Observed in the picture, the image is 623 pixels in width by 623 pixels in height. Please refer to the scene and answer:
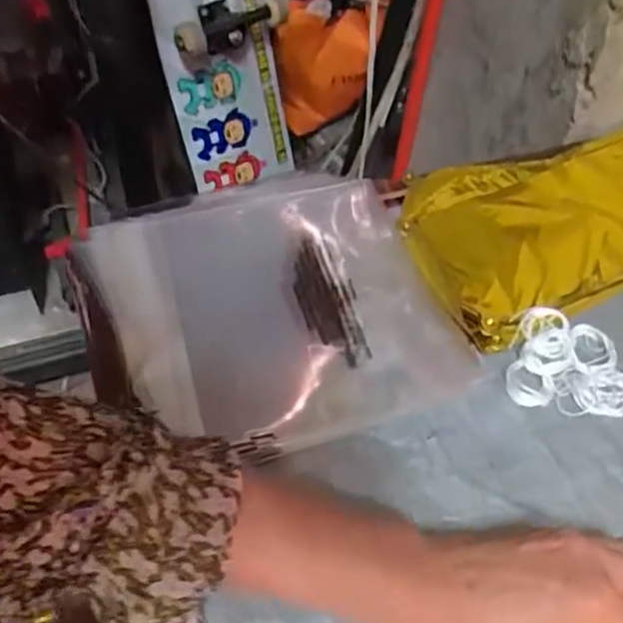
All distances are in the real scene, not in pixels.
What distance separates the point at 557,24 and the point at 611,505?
0.455 meters

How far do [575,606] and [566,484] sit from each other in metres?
0.118

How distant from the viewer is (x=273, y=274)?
0.508m

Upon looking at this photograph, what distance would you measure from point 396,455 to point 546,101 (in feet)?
1.413

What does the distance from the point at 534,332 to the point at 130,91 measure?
113.3cm

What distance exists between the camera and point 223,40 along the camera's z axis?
106.5 cm

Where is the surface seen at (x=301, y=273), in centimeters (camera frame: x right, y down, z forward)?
(-0.8, -2.9, 50.7)

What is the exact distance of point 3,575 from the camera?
0.982 feet

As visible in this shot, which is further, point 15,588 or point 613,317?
point 613,317

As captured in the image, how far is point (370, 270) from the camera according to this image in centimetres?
52.0

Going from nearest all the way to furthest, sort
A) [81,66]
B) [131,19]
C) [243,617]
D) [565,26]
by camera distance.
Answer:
[243,617]
[565,26]
[131,19]
[81,66]

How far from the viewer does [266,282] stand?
50.7 centimetres

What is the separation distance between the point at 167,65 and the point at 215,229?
60.1 cm

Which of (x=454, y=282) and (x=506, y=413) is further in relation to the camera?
(x=454, y=282)

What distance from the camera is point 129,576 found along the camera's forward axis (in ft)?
0.942

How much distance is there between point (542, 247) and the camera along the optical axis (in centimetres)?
55.0

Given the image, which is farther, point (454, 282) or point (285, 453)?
point (454, 282)

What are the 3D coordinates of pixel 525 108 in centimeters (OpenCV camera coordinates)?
(22.8, -21.7, 70.4)

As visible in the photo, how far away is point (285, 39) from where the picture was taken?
4.624ft

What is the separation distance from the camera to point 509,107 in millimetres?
713

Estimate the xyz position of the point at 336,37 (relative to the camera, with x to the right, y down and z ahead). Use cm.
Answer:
(5.5, -59.5, 142.9)

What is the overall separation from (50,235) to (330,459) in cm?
109.3

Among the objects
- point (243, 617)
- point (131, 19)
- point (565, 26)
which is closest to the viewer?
point (243, 617)
